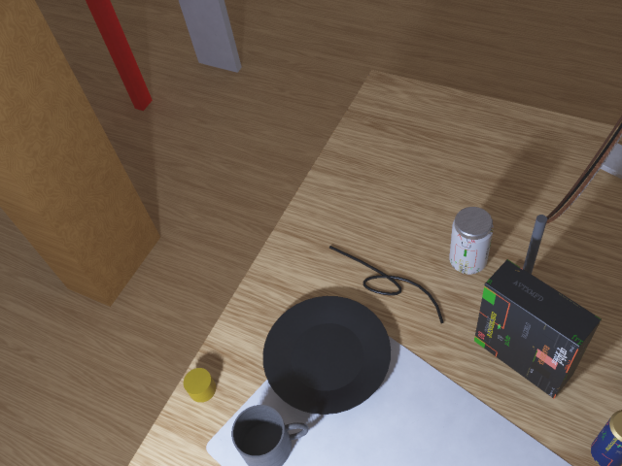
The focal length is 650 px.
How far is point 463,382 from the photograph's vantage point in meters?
1.17

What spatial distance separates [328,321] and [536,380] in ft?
1.29

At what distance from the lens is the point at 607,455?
1.02 metres

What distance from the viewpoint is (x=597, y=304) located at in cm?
122.9

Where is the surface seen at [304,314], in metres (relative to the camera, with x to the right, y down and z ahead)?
(-0.012, 0.158, 1.274)

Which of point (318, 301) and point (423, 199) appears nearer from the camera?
point (318, 301)

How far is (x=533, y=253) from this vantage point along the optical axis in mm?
1153

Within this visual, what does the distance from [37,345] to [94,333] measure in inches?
7.31

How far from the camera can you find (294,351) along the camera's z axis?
4.070 feet

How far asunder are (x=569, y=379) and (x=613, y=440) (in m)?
0.18

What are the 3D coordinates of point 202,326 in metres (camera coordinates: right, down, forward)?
(-0.341, 0.296, 2.064)

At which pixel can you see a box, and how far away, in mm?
(534, 327), 1025 mm

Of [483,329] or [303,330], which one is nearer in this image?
[483,329]

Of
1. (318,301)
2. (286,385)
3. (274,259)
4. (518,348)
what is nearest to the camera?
(518,348)

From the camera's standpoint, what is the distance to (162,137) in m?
2.58

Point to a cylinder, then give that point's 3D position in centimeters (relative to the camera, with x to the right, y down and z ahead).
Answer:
[199, 384], at (-20.2, 27.6, 118.7)

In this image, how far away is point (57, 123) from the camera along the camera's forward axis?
169.6 cm

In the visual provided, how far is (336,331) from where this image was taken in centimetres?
125.5

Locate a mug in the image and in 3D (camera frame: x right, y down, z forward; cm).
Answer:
[263,436], at (-8.3, 35.9, 115.3)

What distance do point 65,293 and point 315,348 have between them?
1.27m
